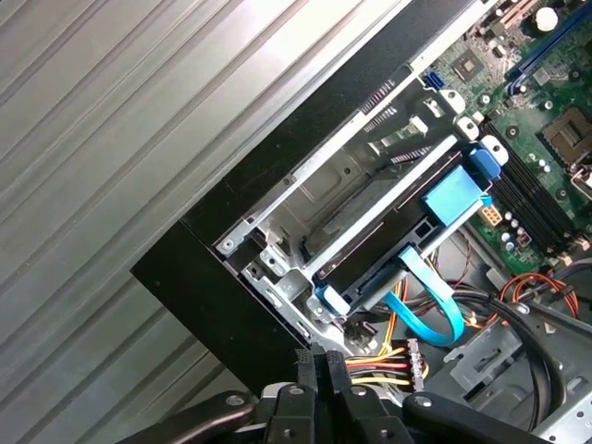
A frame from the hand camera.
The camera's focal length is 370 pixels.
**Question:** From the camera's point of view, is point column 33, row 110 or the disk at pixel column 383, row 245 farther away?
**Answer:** point column 33, row 110

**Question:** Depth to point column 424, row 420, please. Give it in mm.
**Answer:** 96

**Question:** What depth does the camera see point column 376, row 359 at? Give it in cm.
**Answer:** 17.6

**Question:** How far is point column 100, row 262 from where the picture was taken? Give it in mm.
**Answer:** 350

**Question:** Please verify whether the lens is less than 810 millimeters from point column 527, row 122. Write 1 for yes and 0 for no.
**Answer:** 1

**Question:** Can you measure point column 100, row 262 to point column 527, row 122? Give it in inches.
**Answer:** 16.6

